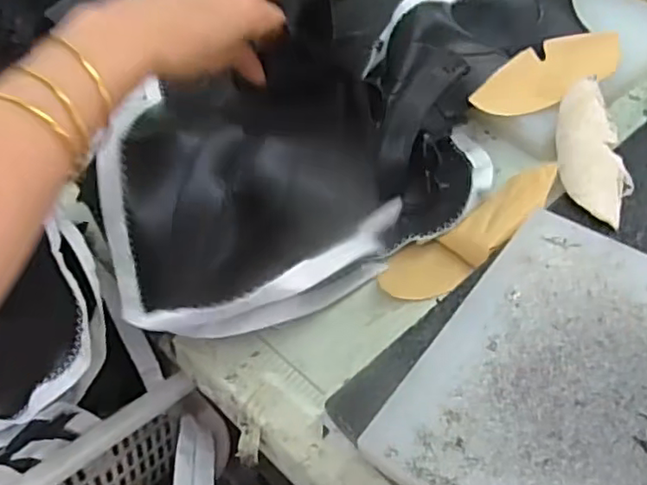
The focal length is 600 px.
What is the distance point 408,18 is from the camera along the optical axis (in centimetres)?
53.8

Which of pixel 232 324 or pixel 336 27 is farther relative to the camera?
pixel 336 27

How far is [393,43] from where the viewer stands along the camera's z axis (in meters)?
0.533

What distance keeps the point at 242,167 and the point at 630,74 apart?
0.349 metres

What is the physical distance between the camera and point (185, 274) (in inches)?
16.30

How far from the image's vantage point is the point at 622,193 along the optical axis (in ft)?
1.383

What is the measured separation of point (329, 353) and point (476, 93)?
243mm

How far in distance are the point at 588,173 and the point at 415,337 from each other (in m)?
0.174

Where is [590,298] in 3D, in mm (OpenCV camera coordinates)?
(157, 33, 348)

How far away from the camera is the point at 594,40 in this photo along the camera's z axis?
0.500m

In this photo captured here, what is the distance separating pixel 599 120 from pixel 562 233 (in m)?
0.130

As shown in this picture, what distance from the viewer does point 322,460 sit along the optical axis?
36.9cm

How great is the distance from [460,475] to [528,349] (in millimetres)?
81

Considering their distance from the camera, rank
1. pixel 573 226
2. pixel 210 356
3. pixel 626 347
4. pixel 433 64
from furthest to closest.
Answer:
pixel 433 64, pixel 210 356, pixel 573 226, pixel 626 347

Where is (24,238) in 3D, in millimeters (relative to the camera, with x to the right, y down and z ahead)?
(-135, -2, 281)

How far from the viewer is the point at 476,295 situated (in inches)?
14.24

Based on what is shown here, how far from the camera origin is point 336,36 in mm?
566

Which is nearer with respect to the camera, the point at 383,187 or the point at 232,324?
the point at 232,324

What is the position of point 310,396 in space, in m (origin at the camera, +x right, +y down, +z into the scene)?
(-0.009, 0.100, 0.392)

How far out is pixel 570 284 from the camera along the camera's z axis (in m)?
0.356

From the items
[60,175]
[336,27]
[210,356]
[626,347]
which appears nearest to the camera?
[60,175]

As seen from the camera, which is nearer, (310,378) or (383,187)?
(310,378)

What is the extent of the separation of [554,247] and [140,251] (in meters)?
0.281
